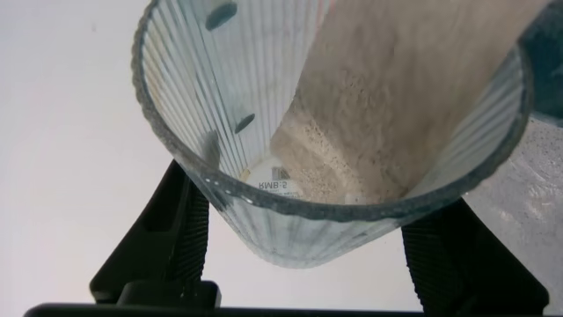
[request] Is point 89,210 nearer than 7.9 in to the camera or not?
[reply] No
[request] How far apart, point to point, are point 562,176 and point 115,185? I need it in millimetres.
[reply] 577 mm
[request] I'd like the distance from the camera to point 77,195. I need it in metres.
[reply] 0.481 m
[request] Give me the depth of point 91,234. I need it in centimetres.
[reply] 48.6 cm
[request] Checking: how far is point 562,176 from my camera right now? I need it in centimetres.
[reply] 25.7 cm
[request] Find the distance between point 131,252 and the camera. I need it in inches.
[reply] 2.8 in
